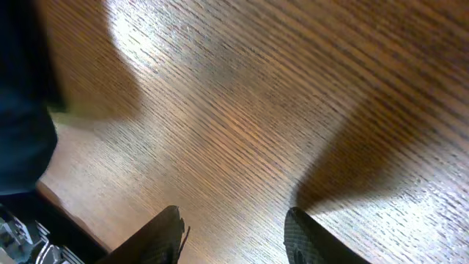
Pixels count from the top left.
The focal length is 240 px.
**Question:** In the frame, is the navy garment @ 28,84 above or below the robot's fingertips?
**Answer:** above

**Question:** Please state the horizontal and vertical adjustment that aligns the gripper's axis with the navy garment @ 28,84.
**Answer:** left by 112mm; up by 41mm

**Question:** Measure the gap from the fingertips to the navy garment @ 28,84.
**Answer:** 132mm

